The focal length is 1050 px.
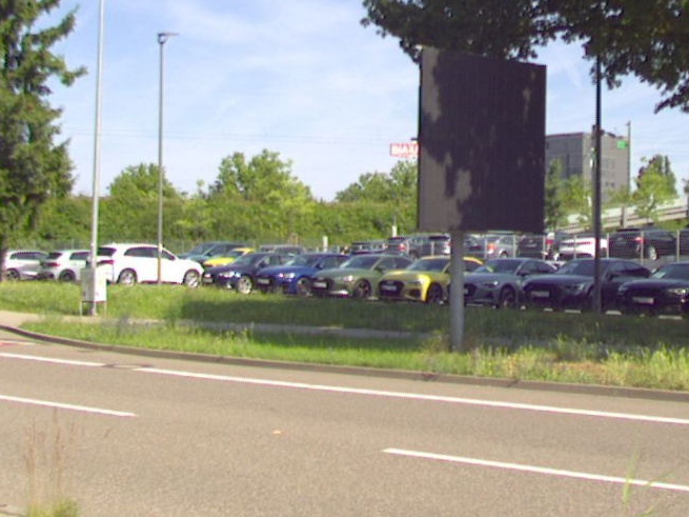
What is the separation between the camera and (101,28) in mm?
28449

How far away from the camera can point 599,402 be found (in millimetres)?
12237

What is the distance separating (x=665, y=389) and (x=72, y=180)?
98.9 feet

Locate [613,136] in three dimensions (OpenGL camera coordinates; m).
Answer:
(6.05, 2.67, -23.19)

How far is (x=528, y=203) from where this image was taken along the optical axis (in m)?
16.7

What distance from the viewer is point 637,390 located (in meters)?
12.7

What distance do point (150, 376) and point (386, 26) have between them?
6.94 meters

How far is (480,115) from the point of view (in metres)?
16.1

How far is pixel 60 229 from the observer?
80806 mm

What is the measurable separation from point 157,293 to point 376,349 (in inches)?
586

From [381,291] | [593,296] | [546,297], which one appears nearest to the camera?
[593,296]

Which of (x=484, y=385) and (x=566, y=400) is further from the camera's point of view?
(x=484, y=385)

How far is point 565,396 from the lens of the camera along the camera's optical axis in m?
12.9

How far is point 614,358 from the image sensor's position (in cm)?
1564

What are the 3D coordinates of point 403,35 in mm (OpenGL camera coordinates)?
(994, 3594, -17255)

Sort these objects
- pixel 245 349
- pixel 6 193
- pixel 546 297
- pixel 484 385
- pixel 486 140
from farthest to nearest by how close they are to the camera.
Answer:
pixel 6 193 > pixel 546 297 > pixel 245 349 > pixel 486 140 > pixel 484 385

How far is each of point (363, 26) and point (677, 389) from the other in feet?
27.8

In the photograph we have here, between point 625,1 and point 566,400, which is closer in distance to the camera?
point 566,400

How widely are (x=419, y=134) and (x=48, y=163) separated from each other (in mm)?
23964

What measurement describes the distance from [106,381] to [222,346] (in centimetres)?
450

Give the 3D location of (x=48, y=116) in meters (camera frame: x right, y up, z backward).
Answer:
(-9.96, 4.67, -35.87)

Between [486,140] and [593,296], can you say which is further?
[593,296]

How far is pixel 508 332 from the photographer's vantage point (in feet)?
69.1
